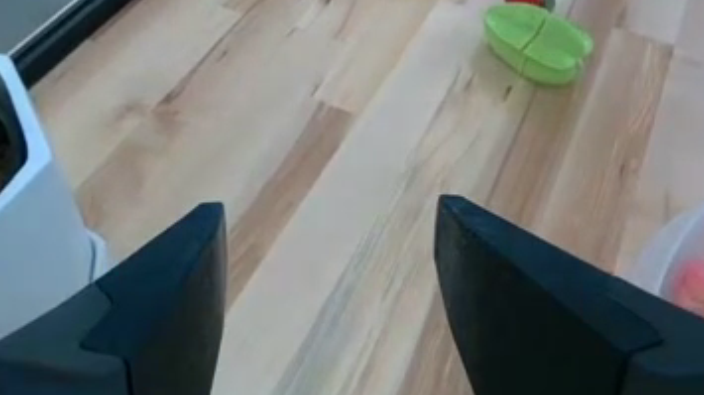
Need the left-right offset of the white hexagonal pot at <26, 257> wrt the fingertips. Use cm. Probably 11.0 cm to the left.
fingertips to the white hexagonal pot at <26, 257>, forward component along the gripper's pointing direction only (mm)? 131 mm ahead.
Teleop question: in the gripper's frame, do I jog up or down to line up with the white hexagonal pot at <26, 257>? Move down.
